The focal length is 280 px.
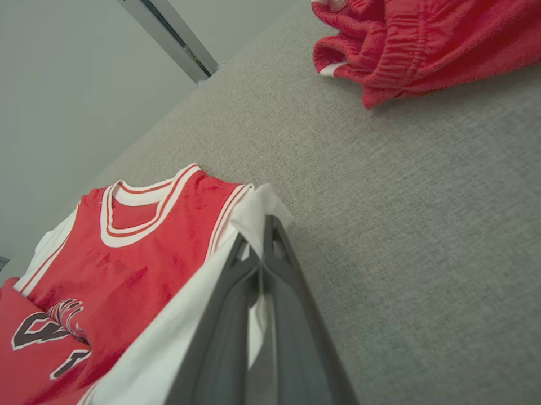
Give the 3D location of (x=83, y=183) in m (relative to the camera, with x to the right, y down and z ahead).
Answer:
(-0.583, -0.059, 0.820)

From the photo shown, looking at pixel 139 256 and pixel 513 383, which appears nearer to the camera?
pixel 513 383

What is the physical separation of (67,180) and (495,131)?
3.238 feet

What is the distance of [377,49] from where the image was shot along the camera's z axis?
142 millimetres

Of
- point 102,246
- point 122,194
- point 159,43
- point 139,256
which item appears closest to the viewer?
point 139,256

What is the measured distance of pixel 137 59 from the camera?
25.14 inches

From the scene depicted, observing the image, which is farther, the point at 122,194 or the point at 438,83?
the point at 122,194

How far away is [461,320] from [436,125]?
98 mm

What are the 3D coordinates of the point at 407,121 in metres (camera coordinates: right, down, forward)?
(0.078, -0.046, 0.164)

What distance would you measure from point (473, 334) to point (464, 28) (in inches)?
5.07

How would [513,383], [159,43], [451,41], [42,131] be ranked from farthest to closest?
[42,131], [159,43], [451,41], [513,383]

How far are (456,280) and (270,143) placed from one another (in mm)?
146

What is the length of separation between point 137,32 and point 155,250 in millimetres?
614

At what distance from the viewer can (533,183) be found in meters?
0.12

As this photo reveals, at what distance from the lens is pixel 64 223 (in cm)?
36.6

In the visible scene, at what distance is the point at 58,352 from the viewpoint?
7.67 inches

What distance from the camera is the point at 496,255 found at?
0.12 metres

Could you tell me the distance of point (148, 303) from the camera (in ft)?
0.60

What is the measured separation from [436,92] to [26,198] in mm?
1074

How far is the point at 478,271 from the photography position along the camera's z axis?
0.394 ft

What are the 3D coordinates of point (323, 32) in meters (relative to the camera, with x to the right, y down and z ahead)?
(0.048, -0.156, 0.255)

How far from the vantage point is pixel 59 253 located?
0.31 metres

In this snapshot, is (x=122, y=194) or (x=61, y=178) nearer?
(x=122, y=194)
